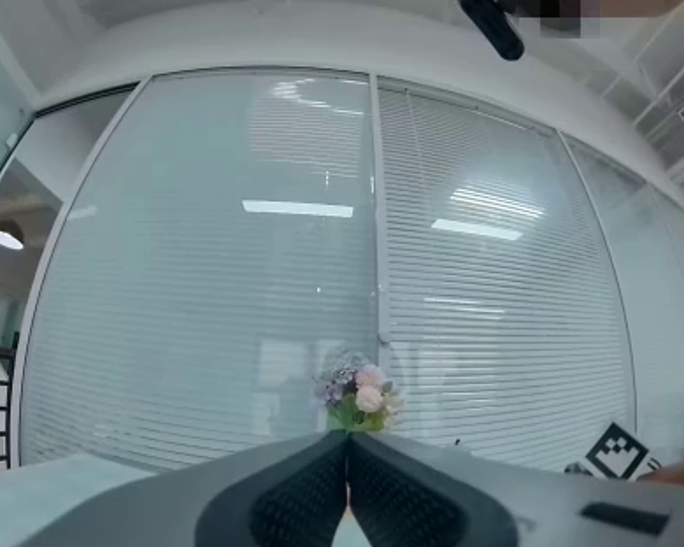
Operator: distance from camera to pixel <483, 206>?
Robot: Measured from the camera, pixel <483, 206> is 88.1 centimeters away.
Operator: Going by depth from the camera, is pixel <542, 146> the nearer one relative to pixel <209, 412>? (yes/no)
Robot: no
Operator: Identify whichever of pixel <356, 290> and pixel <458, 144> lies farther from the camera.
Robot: Comparing how far pixel <356, 290> and pixel <458, 144> are from the camera, the farther is pixel <458, 144>.
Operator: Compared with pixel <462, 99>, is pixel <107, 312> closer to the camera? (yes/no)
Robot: yes
